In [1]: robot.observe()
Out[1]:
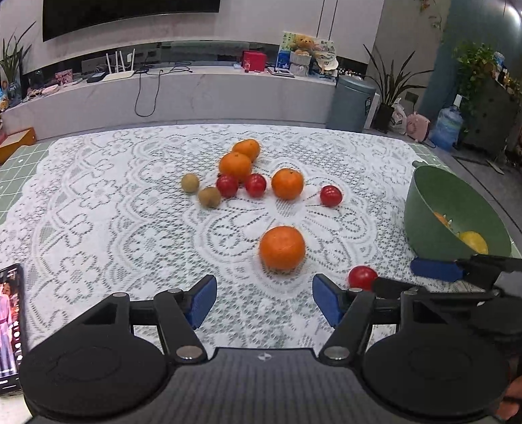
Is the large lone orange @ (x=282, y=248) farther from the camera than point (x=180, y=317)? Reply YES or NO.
YES
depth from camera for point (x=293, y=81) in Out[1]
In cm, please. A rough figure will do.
144 centimetres
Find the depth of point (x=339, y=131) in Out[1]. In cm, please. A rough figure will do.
58 centimetres
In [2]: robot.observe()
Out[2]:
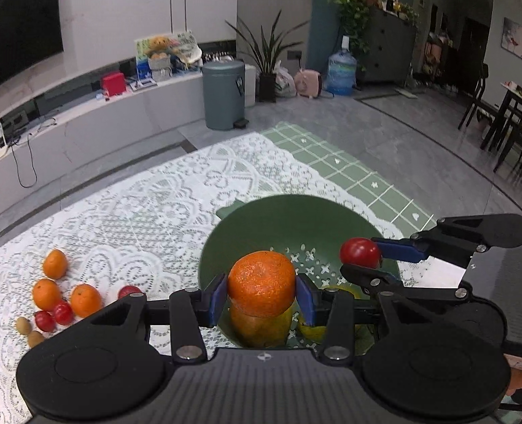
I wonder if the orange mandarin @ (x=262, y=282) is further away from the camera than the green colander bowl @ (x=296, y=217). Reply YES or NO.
NO
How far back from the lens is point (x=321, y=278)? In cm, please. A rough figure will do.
31 centimetres
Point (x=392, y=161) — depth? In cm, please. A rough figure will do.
131 centimetres
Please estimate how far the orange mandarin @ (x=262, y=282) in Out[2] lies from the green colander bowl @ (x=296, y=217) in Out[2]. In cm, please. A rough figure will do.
18 centimetres
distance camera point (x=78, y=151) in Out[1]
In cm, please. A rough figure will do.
39 centimetres
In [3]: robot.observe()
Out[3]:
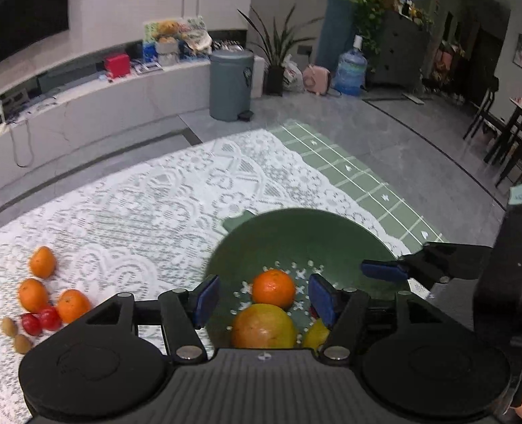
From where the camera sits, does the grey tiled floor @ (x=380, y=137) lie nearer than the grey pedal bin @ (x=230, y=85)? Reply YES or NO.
NO
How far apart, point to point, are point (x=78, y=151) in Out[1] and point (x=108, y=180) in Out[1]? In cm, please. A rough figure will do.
15 centimetres
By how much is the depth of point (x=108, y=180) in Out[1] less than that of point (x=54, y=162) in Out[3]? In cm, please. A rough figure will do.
72 centimetres
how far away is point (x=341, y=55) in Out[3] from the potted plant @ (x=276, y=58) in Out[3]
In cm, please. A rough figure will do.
75 centimetres
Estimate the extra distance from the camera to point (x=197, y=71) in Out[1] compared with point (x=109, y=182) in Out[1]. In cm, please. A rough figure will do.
100 centimetres
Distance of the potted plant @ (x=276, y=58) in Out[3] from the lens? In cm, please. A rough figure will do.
162 centimetres
